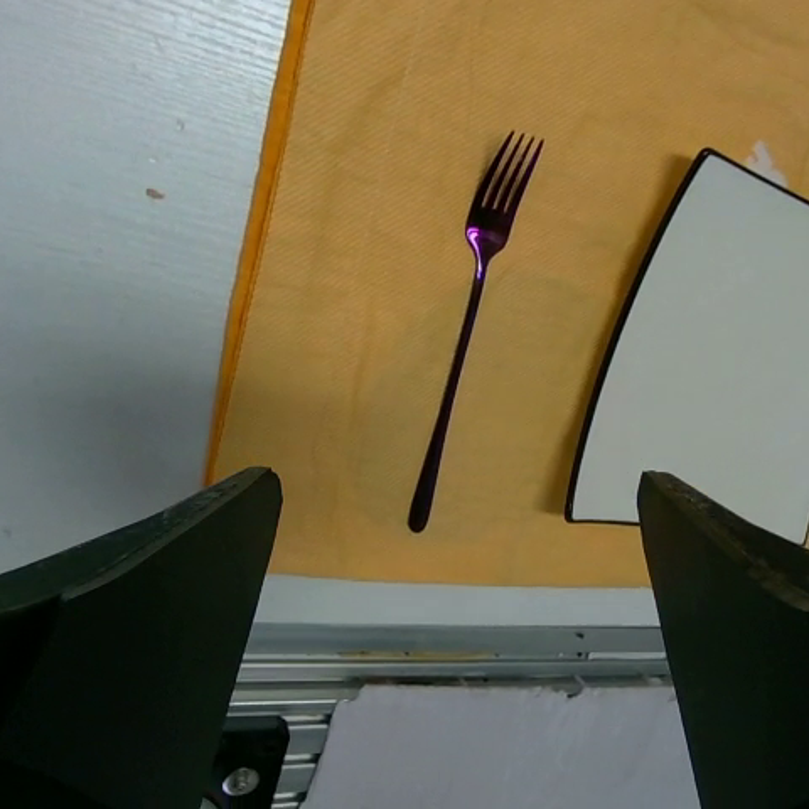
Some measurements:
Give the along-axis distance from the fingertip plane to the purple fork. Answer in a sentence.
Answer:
It's 20.2 cm.
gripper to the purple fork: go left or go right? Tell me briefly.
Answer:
Right, as far as I can tell.
